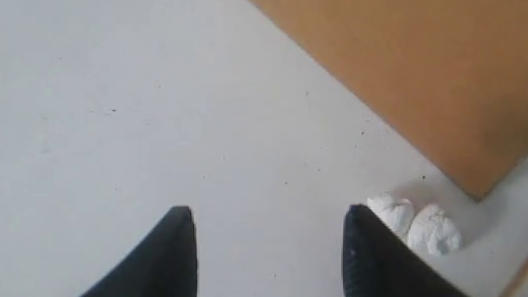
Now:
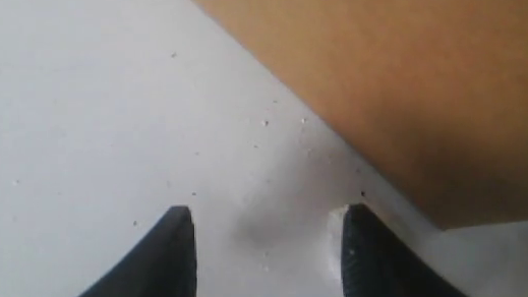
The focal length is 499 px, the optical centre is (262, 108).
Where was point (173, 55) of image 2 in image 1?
[306, 94]
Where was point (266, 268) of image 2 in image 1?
hidden
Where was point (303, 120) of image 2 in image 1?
[385, 132]
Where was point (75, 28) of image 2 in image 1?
[252, 79]
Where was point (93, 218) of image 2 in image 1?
[261, 179]
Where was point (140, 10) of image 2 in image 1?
[288, 70]
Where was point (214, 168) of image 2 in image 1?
[329, 157]
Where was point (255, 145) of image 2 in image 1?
[355, 146]
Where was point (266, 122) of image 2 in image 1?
[361, 133]
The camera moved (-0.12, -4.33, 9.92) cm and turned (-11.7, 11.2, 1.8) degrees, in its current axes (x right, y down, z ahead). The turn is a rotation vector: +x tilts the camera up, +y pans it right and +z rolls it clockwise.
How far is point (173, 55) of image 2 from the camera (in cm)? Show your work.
Same point in image 1: (306, 94)
Lens distortion: small
Corrected for the turn = (306, 94) rotated by (11.7, -11.2, -1.8) degrees = (206, -10)
Parallax in y = -10 - 55 = -65 px
Pixels from centre = -10 - 108 = -118 px
Depth = (focal length × move down - pixels from centre × move ahead) / parallax = (499 × (-4.33) - (-118) × 9.92) / (-65) = (-2160.67 - (-1170.56)) / (-65) = -990.11 / (-65) = 15.2 cm
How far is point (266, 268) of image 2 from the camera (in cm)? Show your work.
Same point in image 1: hidden, so can't triangulate
Depth ≈ 13.5 cm
